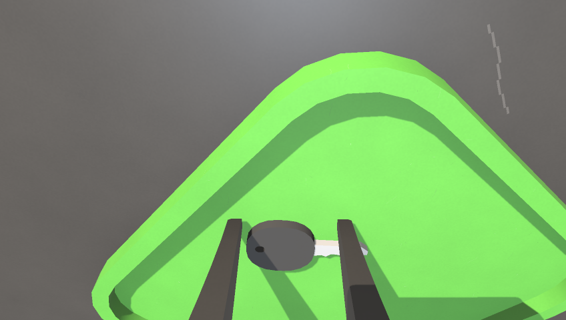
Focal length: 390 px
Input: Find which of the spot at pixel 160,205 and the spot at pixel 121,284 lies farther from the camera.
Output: spot at pixel 121,284
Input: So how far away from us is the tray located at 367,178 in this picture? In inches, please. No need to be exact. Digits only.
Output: 5
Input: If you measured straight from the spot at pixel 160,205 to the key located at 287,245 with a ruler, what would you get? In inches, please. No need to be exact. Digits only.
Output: 2
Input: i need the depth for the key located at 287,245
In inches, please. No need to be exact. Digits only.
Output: 6
